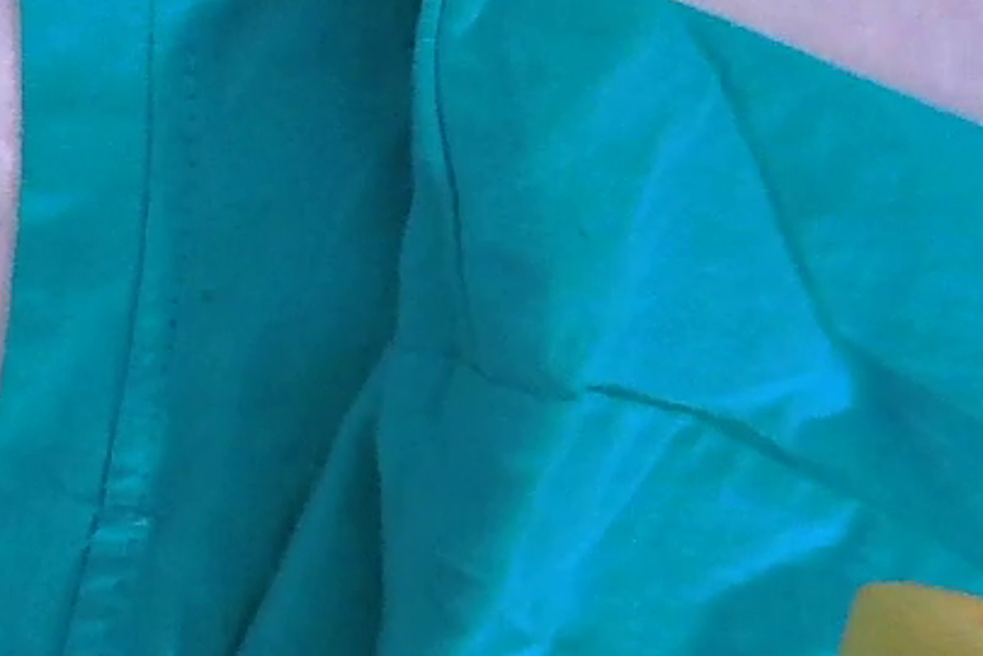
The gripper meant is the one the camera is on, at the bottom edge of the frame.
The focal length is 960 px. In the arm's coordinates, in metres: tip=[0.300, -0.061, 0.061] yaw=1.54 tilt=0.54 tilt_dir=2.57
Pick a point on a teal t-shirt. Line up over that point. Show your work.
Teal t-shirt: pixel (503, 336)
Going straight down, the gripper lands at: (283, 542)
Gap right in the image ≈ 0.024 m
Gap up in the image ≈ 0.028 m
Image right, in the arm's axes = (cos(yaw), sin(yaw)) = (cos(1.54), sin(1.54)) = (0.031, 1.000)
Image up, in the arm's axes = (-sin(yaw), cos(yaw)) = (-1.000, 0.031)
Move = gap right × image right + gap up × image up = 0.024 × (0.031, 1.000) + 0.028 × (-1.000, 0.031) = (-0.027, 0.025) m
New position = tip + move = (0.300, -0.061) + (-0.027, 0.025) = (0.273, -0.036) m
Distance to move = √((-0.027)² + 0.025²) = 0.037 m
Already lined up (within 0.02 m)? 0.037 ≥ 0.02, so no
